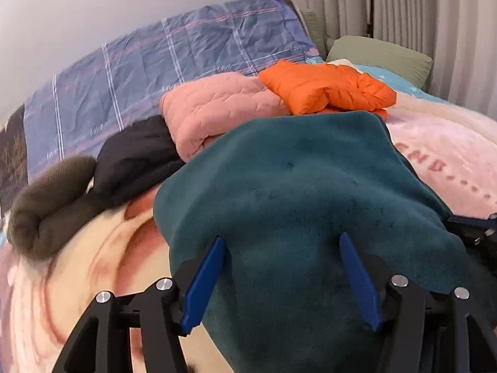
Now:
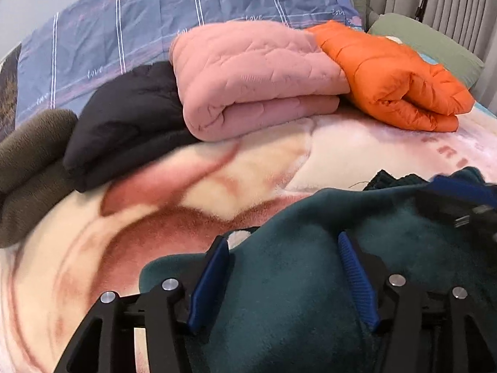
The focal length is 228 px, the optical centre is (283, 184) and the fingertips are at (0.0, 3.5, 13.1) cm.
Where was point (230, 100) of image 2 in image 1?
[205, 134]
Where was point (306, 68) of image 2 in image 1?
[253, 104]
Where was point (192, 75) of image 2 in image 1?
[179, 122]
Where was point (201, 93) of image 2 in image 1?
[185, 133]
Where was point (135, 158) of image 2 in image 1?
[146, 182]
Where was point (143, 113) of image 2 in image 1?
[150, 151]
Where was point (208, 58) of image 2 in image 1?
[188, 109]
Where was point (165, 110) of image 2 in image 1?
[165, 148]
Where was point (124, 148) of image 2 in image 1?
[138, 175]
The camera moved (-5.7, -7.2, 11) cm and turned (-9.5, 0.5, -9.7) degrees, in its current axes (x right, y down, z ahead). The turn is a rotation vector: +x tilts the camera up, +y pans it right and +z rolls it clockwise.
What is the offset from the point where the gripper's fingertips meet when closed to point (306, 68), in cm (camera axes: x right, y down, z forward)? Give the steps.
In image 1: (253, 104)
Lens distortion: too large to triangulate
Estimated depth ~ 26.9 cm
Right of the camera ~ 3.1 cm
Down from the camera ~ -15.0 cm
From the fingertips = (right, down, depth) - fingertips = (3.1, -15.0, 26.9) - (0.0, 3.5, 13.1) = (3.1, -18.5, 13.8) cm
Between the fingers? no
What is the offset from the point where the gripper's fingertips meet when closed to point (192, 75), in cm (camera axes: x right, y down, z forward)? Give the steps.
In image 1: (179, 122)
Lens distortion: too large to triangulate
Estimated depth ~ 23.8 cm
Right of the camera ~ -10.9 cm
Down from the camera ~ -13.2 cm
From the fingertips = (right, down, depth) - fingertips = (-10.9, -13.2, 23.8) - (0.0, 3.5, 13.1) = (-10.9, -16.7, 10.7) cm
Between the fingers? no
